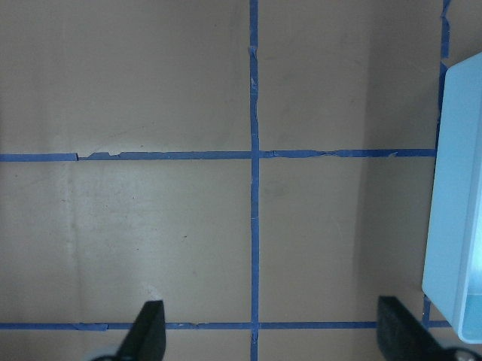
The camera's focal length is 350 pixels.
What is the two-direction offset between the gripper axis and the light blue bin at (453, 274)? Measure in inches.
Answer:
right: 8.9, down: 2.9
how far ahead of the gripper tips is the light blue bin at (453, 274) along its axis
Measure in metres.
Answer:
0.229
